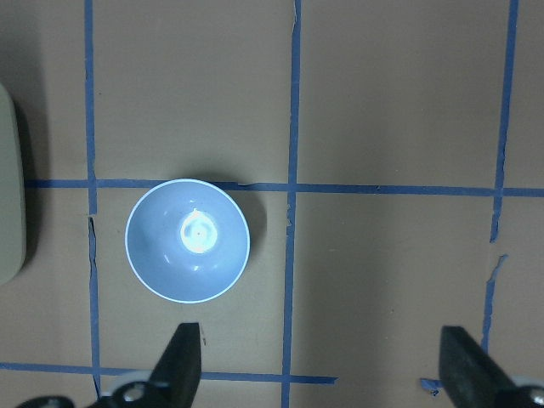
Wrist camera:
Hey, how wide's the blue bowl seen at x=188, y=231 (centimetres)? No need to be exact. Probably around 14 centimetres.
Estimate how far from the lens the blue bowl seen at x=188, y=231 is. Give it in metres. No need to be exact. Approximately 0.48 metres.
